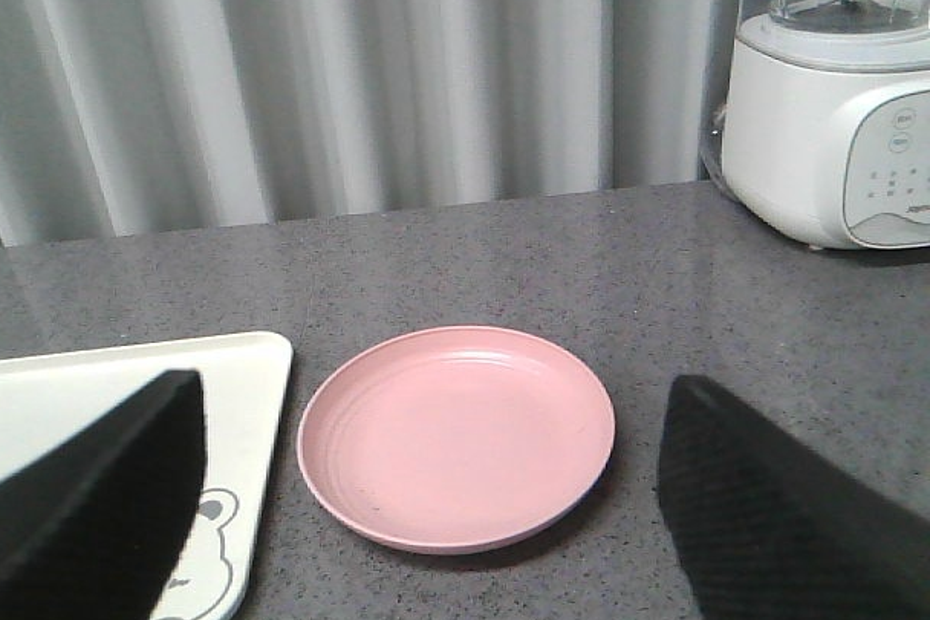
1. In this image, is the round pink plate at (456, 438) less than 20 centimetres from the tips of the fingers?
no
